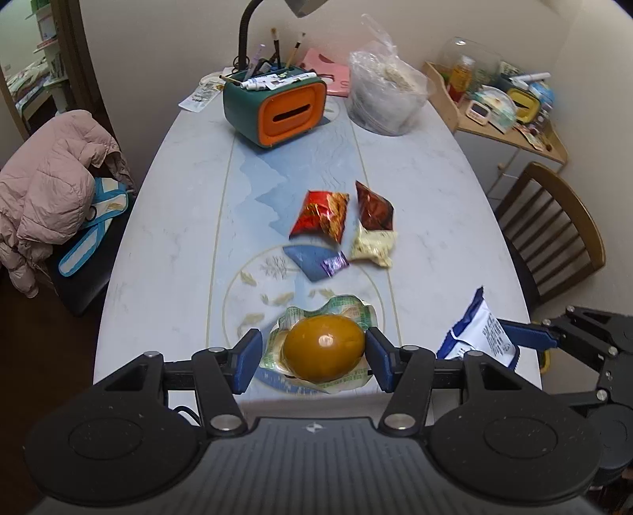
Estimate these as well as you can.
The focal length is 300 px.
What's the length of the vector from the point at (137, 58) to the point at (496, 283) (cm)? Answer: 129.6 centimeters
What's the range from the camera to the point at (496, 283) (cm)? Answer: 51.3 centimeters
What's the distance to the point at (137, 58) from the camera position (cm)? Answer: 73.7 centimeters
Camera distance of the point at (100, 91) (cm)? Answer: 80.9 centimeters
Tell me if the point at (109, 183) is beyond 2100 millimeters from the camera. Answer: no
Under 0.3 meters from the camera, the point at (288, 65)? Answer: no
